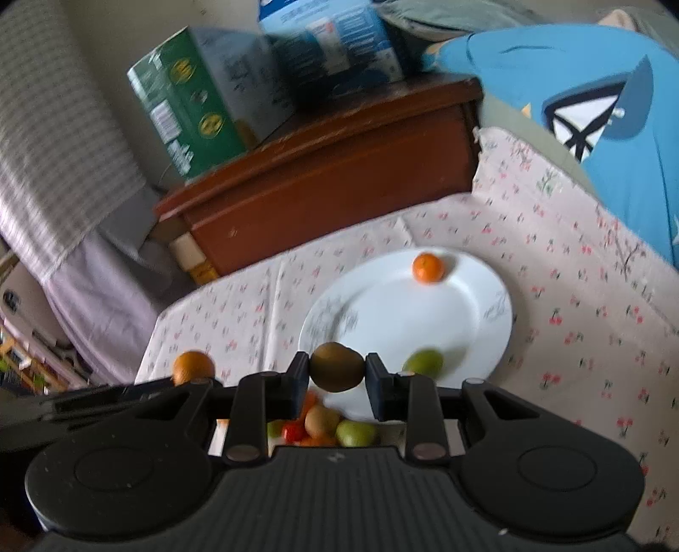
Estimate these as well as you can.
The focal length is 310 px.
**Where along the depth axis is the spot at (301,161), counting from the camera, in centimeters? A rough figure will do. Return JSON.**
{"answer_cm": 39}

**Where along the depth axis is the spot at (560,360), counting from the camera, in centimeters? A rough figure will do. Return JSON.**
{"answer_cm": 20}

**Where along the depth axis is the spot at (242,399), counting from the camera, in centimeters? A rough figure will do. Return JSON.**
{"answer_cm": 8}

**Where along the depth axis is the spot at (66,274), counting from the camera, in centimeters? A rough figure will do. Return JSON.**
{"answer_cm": 50}

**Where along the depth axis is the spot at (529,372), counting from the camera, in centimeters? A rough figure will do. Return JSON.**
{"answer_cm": 21}

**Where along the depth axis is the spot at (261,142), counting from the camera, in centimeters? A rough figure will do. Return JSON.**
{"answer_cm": 41}

